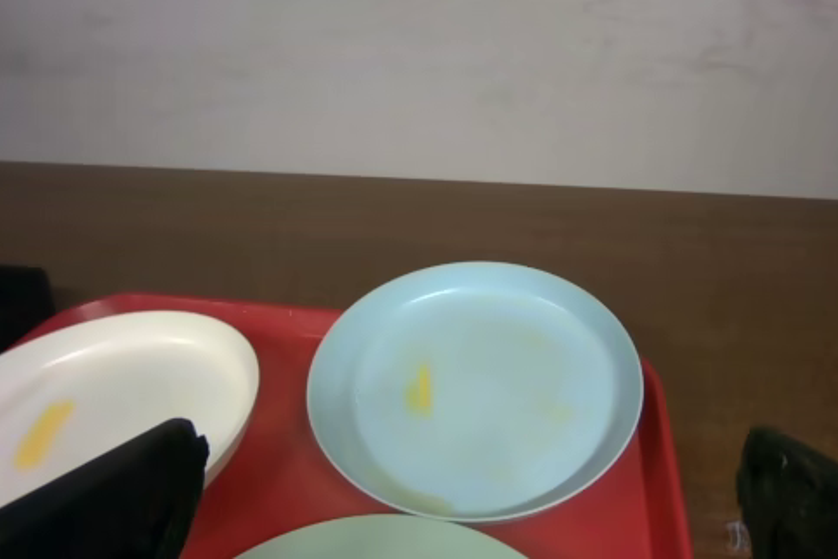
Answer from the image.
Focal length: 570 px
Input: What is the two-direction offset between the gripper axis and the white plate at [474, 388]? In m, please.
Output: 0.003 m right, 0.142 m down
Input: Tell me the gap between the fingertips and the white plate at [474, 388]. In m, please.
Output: 0.240 m
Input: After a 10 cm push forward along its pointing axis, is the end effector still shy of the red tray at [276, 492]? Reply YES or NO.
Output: YES
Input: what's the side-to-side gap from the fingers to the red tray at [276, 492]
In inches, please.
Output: 3.8 in left
